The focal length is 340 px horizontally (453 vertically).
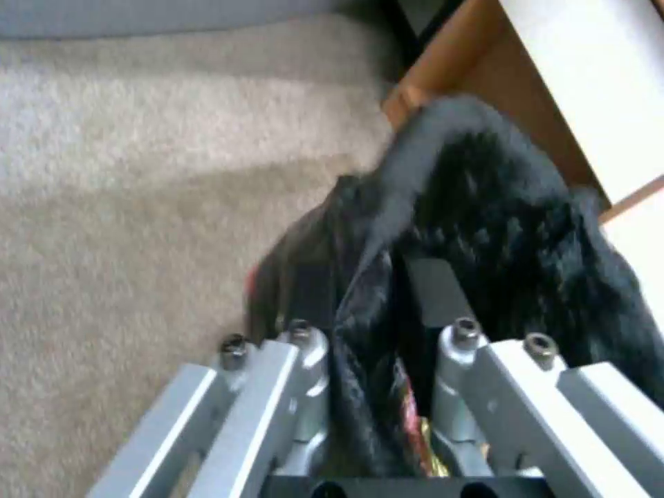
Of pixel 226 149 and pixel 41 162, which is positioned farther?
pixel 226 149

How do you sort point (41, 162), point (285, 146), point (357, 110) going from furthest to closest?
point (357, 110) → point (285, 146) → point (41, 162)

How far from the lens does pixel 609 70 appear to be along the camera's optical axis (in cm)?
53.0

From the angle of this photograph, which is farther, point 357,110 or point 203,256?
point 357,110

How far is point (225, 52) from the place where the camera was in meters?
0.496

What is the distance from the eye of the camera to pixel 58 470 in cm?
23.1

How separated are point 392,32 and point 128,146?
865 mm

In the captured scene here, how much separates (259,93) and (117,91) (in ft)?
0.655

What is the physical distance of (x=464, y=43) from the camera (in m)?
0.745

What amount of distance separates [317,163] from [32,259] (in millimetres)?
368

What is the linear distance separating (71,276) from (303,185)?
298 millimetres

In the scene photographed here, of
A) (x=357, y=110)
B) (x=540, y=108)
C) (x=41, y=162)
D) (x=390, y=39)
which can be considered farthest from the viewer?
(x=390, y=39)

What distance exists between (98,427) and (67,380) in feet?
0.115

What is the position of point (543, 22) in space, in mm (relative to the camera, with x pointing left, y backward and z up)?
(-356, -570, 291)

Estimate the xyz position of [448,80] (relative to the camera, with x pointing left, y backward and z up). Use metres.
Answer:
(-0.290, -0.854, 0.325)

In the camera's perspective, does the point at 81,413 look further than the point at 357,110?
No

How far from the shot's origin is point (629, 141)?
1.745 ft

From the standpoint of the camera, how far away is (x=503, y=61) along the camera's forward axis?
0.869m

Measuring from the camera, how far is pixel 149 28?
15.94 inches

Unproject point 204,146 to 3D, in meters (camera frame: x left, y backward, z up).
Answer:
(0.157, -0.411, 0.096)

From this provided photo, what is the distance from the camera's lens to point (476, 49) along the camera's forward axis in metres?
0.819

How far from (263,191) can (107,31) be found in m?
0.212

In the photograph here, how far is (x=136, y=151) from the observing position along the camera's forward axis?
35.2cm
